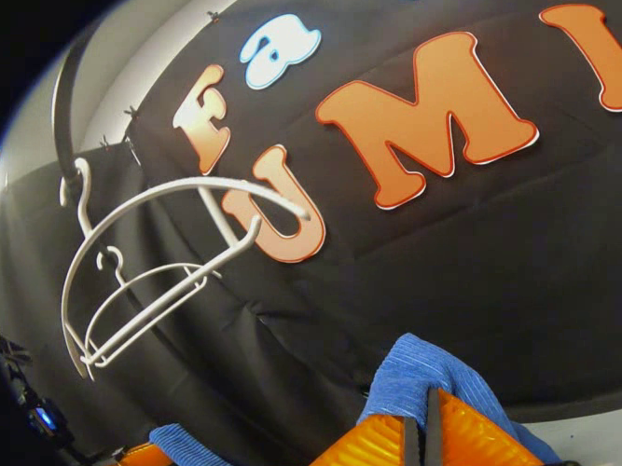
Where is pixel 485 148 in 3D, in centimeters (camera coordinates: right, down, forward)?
(31.3, -19.4, 48.0)

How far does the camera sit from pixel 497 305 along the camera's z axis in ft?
1.922

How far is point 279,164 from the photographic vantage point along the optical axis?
0.713 metres

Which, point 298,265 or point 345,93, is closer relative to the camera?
point 345,93

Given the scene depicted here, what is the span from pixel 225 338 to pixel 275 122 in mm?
697

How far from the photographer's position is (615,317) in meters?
0.412

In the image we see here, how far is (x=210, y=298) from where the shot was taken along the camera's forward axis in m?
0.900

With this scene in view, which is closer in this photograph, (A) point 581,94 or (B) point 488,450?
(B) point 488,450

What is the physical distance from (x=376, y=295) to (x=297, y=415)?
1.785 feet

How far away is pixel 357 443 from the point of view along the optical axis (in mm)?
83

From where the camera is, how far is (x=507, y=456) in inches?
2.15

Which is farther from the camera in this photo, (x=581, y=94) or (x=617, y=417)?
(x=617, y=417)

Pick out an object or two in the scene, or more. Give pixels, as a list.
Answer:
- hangers [132,286]

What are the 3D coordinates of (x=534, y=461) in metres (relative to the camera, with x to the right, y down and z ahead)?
(0.061, 0.082, 0.047)

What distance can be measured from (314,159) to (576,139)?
1.818 ft

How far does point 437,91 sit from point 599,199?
404mm

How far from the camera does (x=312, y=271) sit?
2.697 ft

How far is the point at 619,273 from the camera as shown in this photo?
0.385 m
